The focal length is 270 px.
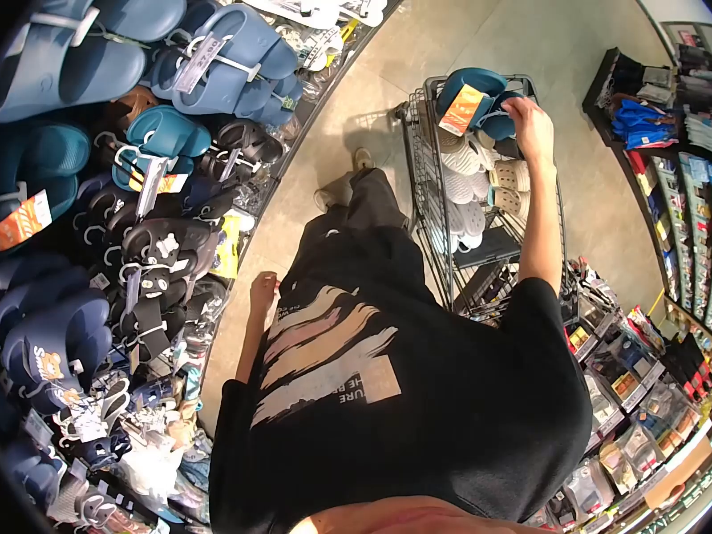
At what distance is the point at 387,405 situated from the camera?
0.22 meters

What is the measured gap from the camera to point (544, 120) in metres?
0.33

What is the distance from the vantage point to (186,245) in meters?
0.63

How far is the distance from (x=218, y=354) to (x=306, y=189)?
4.658 ft

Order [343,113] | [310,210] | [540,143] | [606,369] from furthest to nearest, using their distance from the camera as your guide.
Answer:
1. [310,210]
2. [343,113]
3. [606,369]
4. [540,143]

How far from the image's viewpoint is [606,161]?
1.32m

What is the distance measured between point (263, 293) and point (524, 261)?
1.918 feet

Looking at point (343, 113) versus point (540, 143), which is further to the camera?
point (343, 113)

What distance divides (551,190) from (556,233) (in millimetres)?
73

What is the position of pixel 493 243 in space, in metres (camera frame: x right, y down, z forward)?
(0.503, -0.083, 0.913)

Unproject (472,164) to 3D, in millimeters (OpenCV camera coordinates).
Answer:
(368, -325, 771)

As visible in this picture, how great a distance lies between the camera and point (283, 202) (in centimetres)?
143.5

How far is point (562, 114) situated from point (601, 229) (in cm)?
102.9

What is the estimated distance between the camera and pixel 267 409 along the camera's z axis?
25.0 centimetres

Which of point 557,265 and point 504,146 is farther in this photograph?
point 504,146

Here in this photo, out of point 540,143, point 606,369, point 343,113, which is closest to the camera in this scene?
point 540,143

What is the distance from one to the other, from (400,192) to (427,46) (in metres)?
0.87

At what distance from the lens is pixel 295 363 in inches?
11.65

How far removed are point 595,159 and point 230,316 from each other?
9.411 ft

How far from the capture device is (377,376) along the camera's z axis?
252 millimetres

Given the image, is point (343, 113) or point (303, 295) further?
point (343, 113)

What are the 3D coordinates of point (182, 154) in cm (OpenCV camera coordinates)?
(-45.2, -28.3, 55.5)

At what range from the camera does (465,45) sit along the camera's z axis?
3.591ft
